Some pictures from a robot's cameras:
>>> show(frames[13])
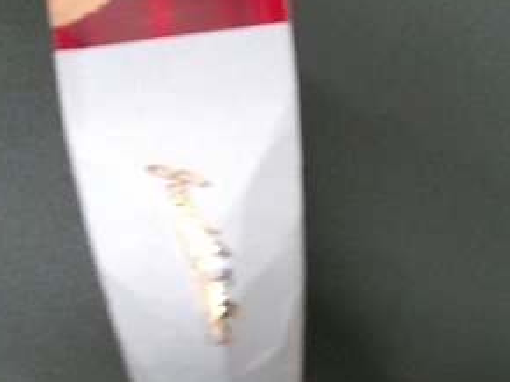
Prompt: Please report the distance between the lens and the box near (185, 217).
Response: About 3.6 in.

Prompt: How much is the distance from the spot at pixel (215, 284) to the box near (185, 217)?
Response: About 0.4 in.

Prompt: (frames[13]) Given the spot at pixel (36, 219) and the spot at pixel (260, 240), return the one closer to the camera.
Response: The spot at pixel (260, 240).

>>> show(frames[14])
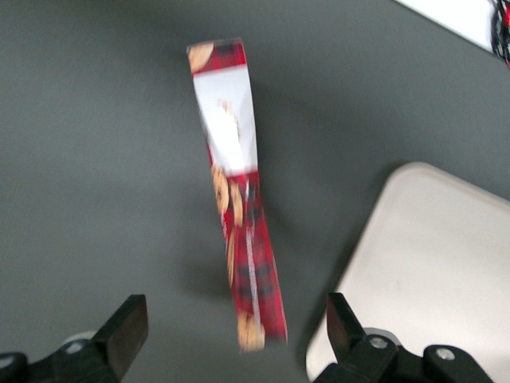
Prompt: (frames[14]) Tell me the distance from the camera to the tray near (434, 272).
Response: About 13.4 in.

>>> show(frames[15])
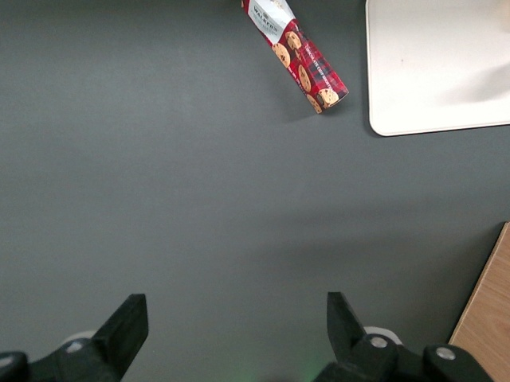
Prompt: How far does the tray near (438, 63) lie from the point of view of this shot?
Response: About 22.4 in.

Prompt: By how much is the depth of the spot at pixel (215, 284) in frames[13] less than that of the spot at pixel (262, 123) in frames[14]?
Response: 8.3 in.

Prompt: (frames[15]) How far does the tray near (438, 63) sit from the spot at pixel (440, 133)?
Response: About 5.1 in.

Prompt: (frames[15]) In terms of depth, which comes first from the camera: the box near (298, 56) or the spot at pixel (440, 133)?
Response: The box near (298, 56).

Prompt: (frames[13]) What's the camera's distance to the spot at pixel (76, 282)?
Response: About 7.5 in.

